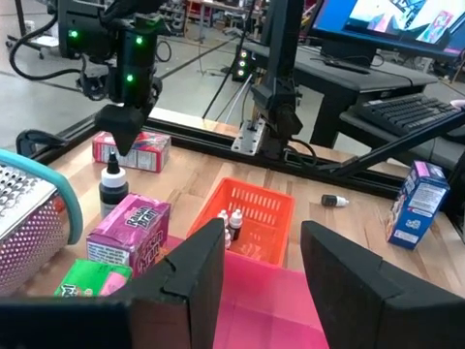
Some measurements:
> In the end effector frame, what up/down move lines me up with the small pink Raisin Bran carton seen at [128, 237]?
73 mm down.
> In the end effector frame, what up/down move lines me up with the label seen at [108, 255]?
84 mm down.
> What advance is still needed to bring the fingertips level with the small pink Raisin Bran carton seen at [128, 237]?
118 mm along the approach axis.
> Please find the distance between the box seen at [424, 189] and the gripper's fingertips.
It's 431 mm.
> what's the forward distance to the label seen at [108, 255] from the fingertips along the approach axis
Approx. 110 mm.
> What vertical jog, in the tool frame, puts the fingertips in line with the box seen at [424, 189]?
The TCP, moving up or down in gripper coordinates to center on the box seen at [424, 189], needs to go 114 mm down.
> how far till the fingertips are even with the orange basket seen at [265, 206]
Roughly 337 mm ahead of the tips.
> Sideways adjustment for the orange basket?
It comes to 35 mm to the right.
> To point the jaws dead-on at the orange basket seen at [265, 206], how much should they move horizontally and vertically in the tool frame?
Move 35 mm to the right and 149 mm down.
